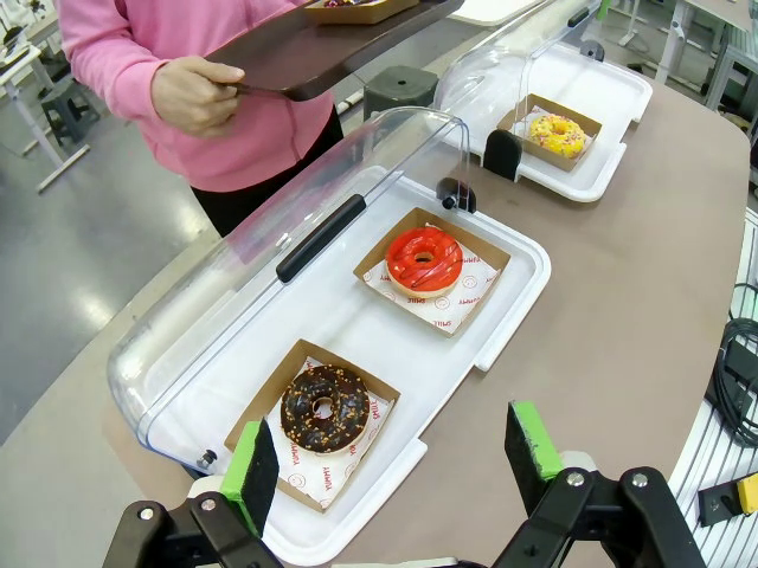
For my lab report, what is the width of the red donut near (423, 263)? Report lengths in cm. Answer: about 8.8cm
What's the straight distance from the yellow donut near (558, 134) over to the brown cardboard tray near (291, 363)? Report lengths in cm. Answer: about 52.5cm
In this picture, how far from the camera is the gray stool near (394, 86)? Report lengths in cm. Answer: about 161.1cm
